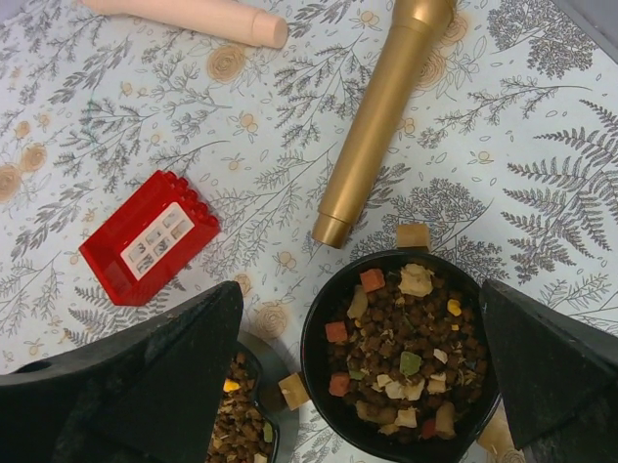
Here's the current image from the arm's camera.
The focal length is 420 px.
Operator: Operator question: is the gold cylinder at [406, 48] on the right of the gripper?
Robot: yes
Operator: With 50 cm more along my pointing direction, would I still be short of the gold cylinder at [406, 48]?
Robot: no
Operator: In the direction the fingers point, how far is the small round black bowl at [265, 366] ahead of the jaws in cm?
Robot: 4.2
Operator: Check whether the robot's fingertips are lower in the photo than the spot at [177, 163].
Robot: yes
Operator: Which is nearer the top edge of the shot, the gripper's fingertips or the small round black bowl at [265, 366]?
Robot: the gripper's fingertips
